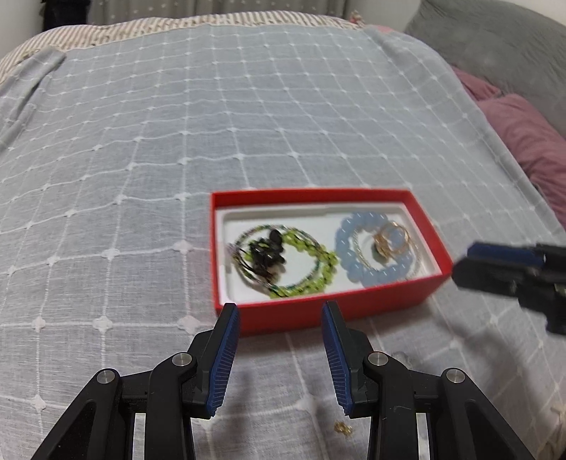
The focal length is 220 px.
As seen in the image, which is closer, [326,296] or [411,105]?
[326,296]

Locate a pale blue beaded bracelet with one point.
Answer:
[357, 269]

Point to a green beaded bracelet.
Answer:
(311,269)

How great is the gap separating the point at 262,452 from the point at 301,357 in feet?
0.250

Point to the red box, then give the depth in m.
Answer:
(354, 310), 0.174 m

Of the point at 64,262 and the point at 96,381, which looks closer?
the point at 96,381

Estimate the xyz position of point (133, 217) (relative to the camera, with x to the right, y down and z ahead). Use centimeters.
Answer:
(-15.0, -2.1, 22.8)

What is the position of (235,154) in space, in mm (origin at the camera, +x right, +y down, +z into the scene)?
(-60, -107, 314)

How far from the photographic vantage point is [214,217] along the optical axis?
0.607ft

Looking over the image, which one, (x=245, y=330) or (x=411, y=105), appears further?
(x=411, y=105)

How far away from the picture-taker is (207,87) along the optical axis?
445mm

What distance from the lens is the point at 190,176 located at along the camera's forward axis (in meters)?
0.276

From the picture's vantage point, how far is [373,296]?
0.528ft

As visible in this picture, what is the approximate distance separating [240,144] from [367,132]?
0.755 ft

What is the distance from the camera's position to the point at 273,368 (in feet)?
0.539

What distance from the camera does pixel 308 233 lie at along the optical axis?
7.84 inches

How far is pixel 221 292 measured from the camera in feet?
0.504

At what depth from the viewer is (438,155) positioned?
40.0 cm

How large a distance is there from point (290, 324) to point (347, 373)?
0.105 metres

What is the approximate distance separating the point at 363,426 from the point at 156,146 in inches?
15.10
